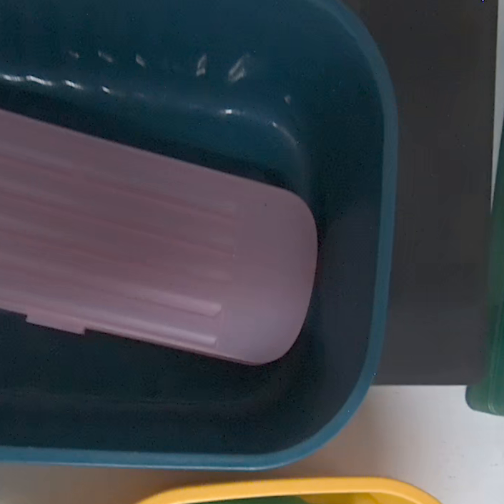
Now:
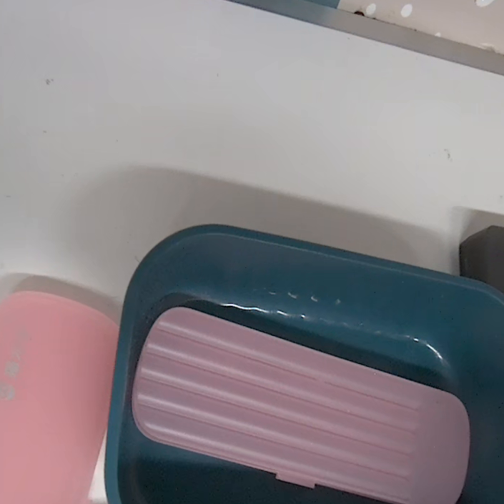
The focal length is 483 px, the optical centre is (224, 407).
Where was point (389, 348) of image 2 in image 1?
[211, 132]
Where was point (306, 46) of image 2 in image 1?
out of view
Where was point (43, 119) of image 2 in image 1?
out of view
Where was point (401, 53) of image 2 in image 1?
out of view
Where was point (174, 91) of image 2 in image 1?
out of view
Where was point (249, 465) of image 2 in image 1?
out of view
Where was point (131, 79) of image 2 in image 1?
out of view
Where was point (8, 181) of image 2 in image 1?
out of view
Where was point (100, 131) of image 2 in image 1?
out of view
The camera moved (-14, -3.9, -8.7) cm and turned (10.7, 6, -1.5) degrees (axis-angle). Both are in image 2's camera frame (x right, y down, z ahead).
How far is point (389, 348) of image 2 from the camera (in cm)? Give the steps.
In image 1: (211, 132)
Lens distortion: small, but non-square pixels can throw off triangulation
Depth by eye ≈ 32.7 cm
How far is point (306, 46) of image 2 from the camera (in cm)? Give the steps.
In image 1: out of view, so can't triangulate
Depth by eye ≈ 34.9 cm
